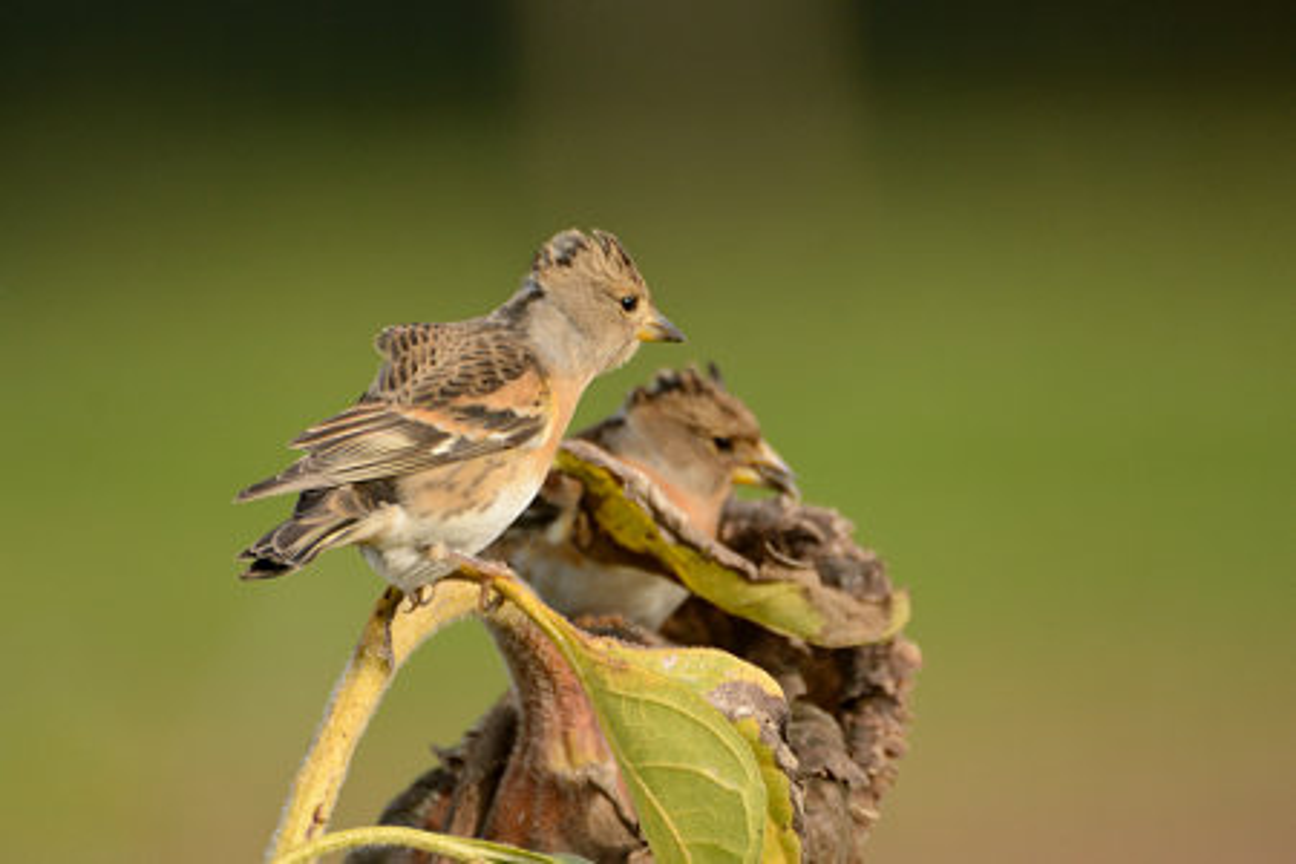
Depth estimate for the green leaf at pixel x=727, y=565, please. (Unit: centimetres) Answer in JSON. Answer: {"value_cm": 73.2}
